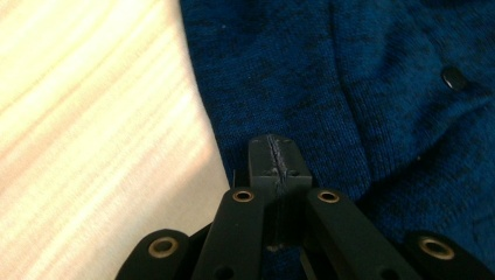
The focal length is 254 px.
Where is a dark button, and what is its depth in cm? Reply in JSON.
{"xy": [453, 76], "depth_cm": 12.6}
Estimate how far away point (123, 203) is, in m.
0.107
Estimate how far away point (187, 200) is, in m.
0.109
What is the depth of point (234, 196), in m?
0.071
